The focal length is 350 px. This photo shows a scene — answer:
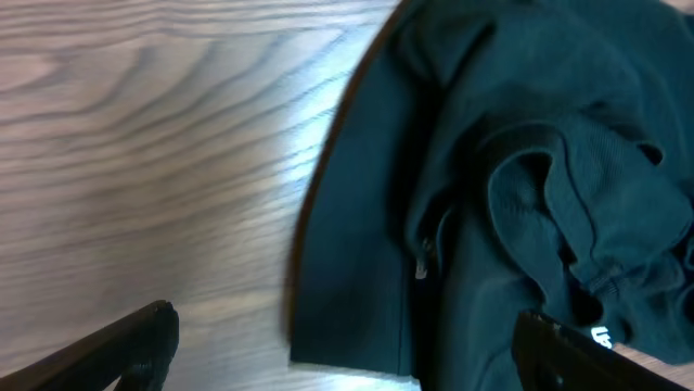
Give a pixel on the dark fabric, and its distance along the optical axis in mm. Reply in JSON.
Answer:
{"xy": [510, 173], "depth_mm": 174}

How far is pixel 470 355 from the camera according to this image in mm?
186

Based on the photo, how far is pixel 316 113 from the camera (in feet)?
0.583

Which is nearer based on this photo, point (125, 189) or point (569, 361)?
point (569, 361)

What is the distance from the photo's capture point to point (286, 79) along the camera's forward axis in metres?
0.173

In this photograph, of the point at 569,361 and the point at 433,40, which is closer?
the point at 569,361

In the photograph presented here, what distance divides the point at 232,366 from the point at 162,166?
0.359 feet

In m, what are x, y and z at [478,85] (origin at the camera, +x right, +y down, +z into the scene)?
(0.065, -0.055, 0.175)

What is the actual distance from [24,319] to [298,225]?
0.134m

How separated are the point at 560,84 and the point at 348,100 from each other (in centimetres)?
11.3

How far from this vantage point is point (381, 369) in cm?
20.1

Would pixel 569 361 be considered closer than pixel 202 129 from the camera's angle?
Yes

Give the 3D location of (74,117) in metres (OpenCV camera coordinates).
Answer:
(-0.123, -0.035, 0.156)

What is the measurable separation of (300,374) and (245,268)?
0.223 feet

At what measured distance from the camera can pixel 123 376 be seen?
7.5 cm

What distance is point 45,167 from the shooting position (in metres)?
0.157

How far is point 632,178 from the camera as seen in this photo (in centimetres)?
18.3

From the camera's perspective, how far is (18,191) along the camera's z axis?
15.6 centimetres
